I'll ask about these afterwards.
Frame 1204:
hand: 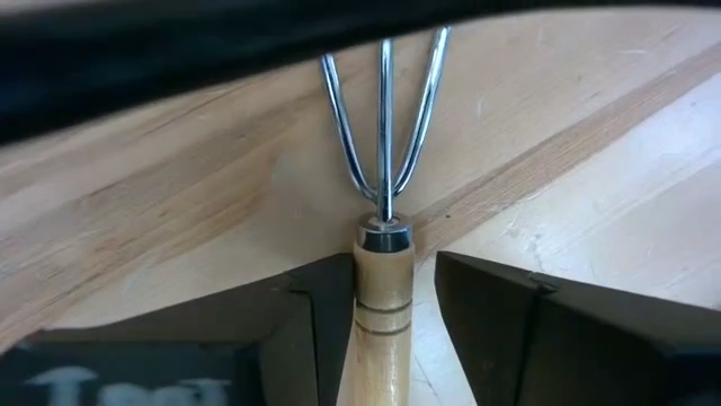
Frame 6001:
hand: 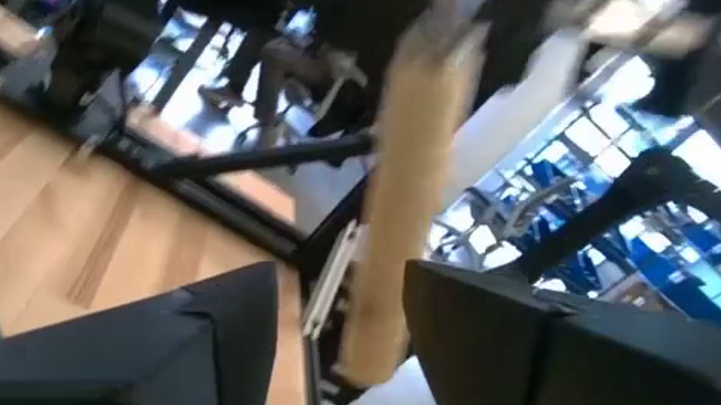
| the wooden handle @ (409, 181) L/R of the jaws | right |
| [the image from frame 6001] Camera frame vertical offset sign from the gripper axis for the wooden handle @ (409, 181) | up |
